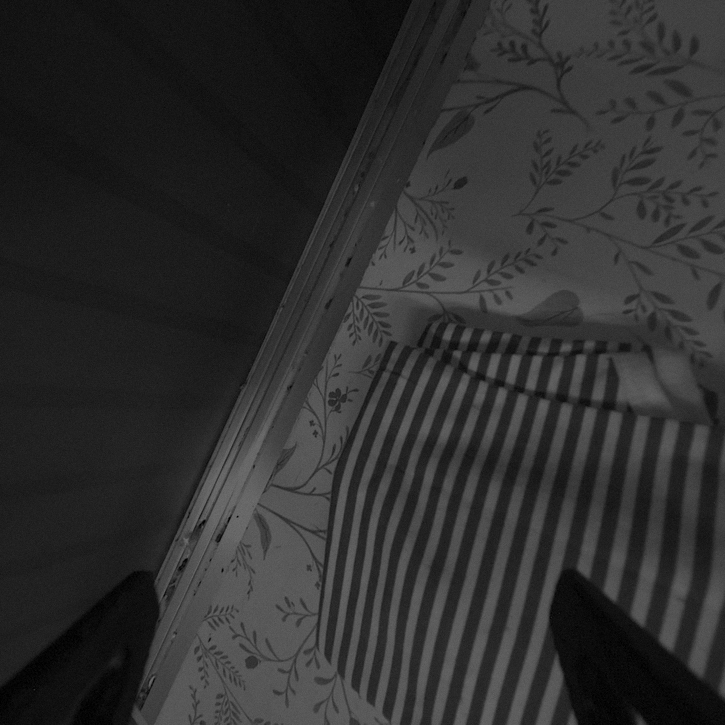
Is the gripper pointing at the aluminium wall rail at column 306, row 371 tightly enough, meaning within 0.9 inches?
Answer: no
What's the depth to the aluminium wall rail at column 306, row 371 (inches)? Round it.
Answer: About 11 inches from the camera.
